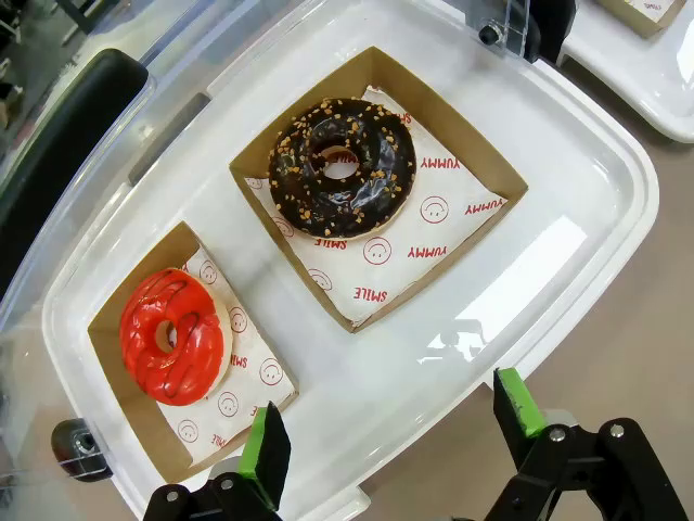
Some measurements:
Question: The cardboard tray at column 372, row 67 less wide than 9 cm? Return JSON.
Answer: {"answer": false}

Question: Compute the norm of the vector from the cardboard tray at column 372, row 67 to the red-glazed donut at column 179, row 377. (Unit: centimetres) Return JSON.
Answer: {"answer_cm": 24.5}

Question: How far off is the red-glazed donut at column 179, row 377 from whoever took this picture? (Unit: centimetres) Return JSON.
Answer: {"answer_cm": 23.9}

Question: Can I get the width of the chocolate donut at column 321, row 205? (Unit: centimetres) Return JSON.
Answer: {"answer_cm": 9.0}

